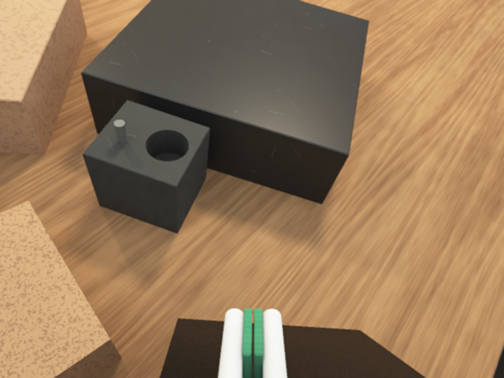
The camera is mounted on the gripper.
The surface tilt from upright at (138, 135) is 90°.
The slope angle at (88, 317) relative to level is 0°.
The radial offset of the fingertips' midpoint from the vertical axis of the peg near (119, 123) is 0.148 metres.
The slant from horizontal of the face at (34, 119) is 89°.
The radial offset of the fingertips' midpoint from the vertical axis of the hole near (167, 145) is 0.138 metres.
